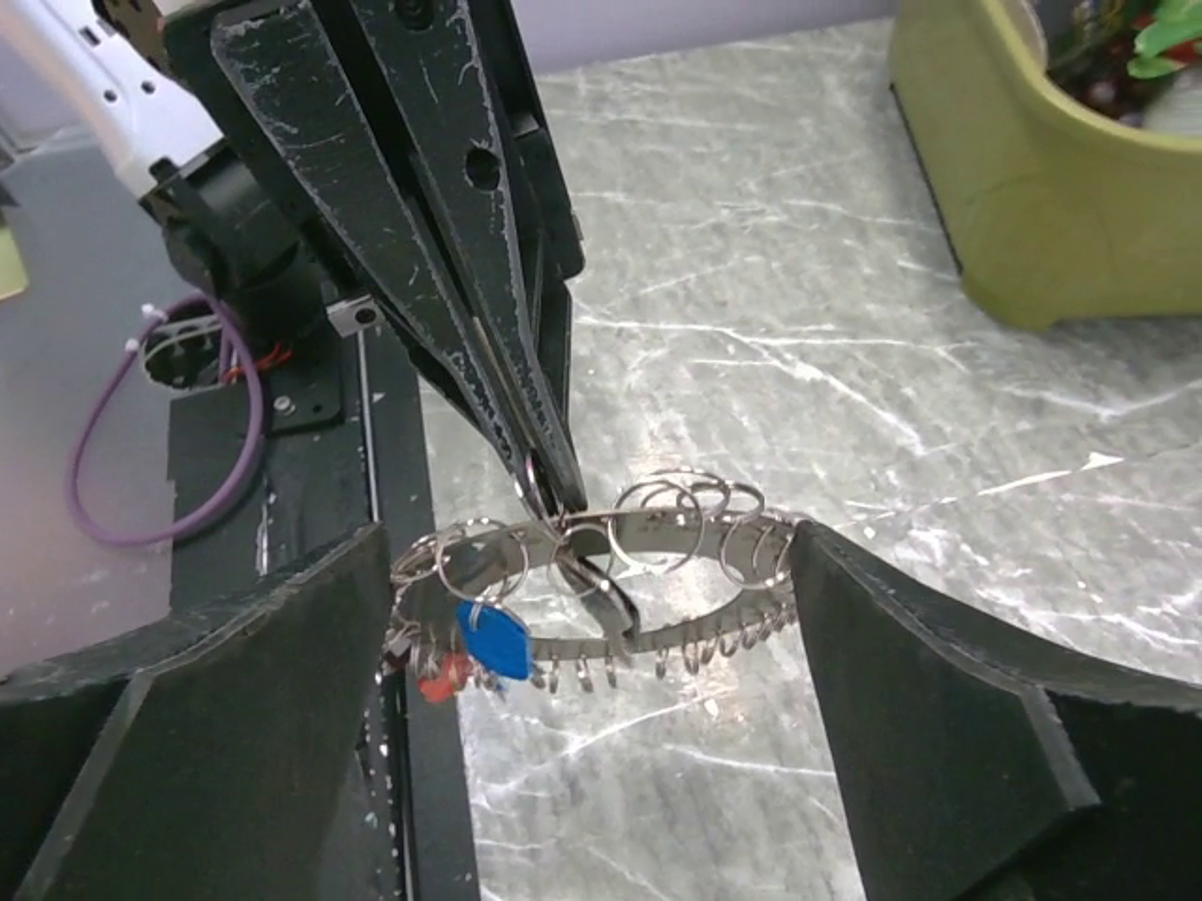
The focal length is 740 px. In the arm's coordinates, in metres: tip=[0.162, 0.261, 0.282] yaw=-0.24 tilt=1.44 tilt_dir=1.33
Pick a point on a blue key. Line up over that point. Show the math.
Blue key: at (498, 639)
Spot straight below the gripper: (597, 601)
Gap right in the picture ≈ -0.027 m
Gap up in the picture ≈ -0.004 m
Picture right, in the arm's axes = (cos(yaw), sin(yaw)) = (cos(-0.24), sin(-0.24)) = (0.971, -0.238)
Picture up, in the arm's axes = (-sin(yaw), cos(yaw)) = (0.238, 0.971)
Move = gap right × picture right + gap up × picture up = -0.027 × (0.971, -0.238) + (-0.004) × (0.238, 0.971) = (-0.027, 0.003) m
New position = tip + move = (0.162, 0.261) + (-0.027, 0.003) = (0.135, 0.264) m
Length of the move = √((-0.027)² + 0.003²) = 0.027 m
Lined up to begin with (within 0.02 m)? 0.027 ≥ 0.02, so no
